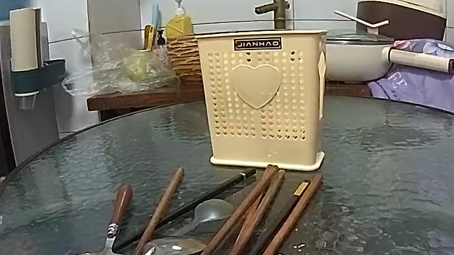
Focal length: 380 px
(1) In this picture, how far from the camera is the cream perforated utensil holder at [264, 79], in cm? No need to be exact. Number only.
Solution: 41
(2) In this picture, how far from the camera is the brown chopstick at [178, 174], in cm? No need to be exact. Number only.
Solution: 42
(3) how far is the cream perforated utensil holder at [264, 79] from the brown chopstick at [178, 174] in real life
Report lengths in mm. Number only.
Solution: 142
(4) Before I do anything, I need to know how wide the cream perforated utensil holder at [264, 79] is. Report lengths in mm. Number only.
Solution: 135
